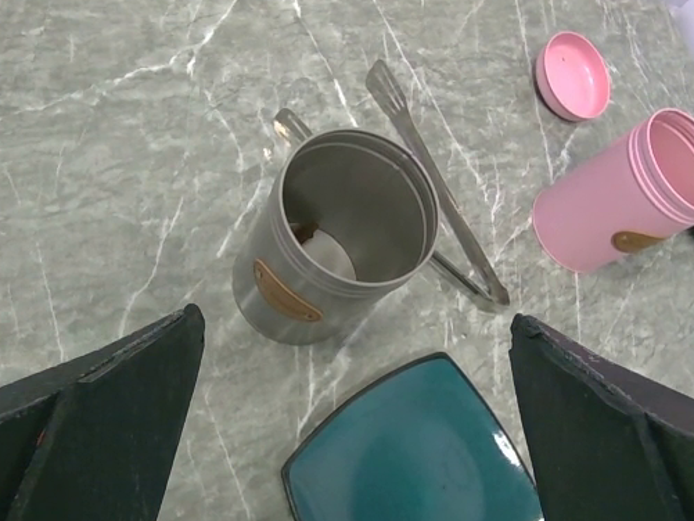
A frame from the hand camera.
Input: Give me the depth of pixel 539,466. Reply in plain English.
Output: Approximately 11.9 cm.
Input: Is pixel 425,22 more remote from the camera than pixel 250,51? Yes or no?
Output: yes
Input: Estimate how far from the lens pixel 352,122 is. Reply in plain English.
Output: It's about 54.0 cm away.
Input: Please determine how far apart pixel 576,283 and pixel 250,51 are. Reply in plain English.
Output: Around 41.1 cm, point to point.
